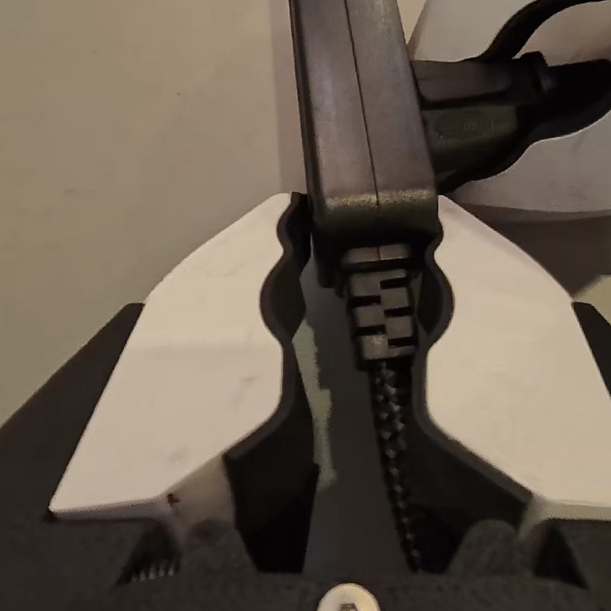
The distance between the camera and pixel 473,21 comes out to 11.7 cm.
From the camera's viewpoint, the closer of pixel 424,472 and pixel 397,182 is pixel 424,472.
Out of pixel 199,233 and pixel 447,535, the one further from the camera is pixel 199,233.
